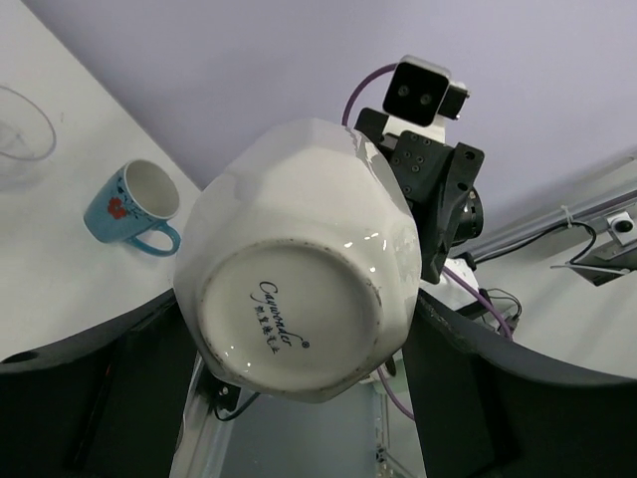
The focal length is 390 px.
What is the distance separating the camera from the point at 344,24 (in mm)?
594

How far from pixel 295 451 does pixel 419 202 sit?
0.53 meters

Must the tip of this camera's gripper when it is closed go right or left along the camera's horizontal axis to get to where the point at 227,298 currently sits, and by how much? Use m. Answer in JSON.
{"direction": "left", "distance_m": 0.018}

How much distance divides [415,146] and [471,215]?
107 millimetres

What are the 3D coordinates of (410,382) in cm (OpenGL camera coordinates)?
(3.1, -4.7, -12.8)

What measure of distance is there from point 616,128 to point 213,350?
32.71 inches

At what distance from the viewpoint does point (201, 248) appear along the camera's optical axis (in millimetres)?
105

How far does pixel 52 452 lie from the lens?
0.07m

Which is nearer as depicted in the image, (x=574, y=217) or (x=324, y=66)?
(x=324, y=66)

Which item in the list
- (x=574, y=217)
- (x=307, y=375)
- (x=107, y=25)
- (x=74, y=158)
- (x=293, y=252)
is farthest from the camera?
(x=574, y=217)

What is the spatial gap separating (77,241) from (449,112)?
0.44 m

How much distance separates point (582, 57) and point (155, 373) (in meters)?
0.76

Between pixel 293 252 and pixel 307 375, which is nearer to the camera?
pixel 293 252

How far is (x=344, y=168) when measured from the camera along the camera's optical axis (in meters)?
0.11

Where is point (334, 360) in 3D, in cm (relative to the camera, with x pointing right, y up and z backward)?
(0.5, -3.5, -11.5)

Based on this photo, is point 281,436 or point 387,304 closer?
point 387,304

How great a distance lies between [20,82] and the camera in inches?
19.63

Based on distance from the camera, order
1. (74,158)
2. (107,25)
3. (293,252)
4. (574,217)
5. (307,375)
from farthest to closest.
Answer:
(574,217) > (107,25) > (74,158) > (307,375) > (293,252)

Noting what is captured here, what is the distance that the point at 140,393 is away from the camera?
9.4 centimetres

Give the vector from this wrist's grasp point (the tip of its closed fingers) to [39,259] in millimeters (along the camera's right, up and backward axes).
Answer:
(-298, -2, -273)

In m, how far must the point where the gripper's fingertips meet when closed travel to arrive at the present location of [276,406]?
0.56

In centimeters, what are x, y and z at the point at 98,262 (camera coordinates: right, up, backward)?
(-27.2, -2.6, -48.0)

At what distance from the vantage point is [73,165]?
51.1cm

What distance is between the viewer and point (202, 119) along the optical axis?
69.6cm

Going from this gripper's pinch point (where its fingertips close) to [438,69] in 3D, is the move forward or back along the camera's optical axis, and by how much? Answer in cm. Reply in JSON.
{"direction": "forward", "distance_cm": 13.7}

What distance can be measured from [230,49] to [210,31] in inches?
1.52

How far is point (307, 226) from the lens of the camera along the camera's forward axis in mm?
97
